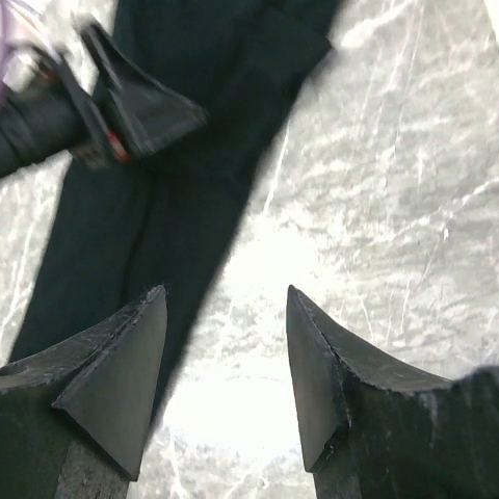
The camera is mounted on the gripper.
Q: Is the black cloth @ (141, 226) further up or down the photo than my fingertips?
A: Up.
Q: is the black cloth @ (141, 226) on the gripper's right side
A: No.
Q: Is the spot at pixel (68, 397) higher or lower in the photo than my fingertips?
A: Lower.
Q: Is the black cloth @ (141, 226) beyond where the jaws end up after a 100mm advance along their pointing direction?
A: Yes.
